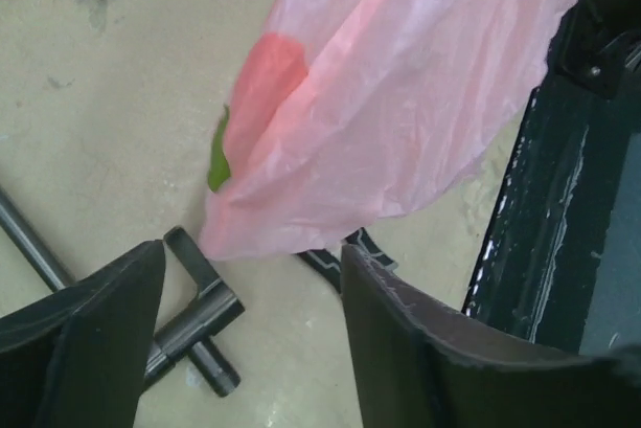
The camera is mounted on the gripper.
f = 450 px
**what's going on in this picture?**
a gripper's two dark fingers are over a pale beige surface with a thin pink plastic-looking sheet or bag, a dark metal bar-like tool on the left and a worn black frame on the right.

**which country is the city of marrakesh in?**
morocco

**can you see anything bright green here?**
yes, there's a small leaf-like green bit near the upper left of the middle.

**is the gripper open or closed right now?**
it's open, with a clear gap between the two fingers.

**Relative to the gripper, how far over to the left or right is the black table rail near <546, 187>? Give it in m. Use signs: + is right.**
0.261

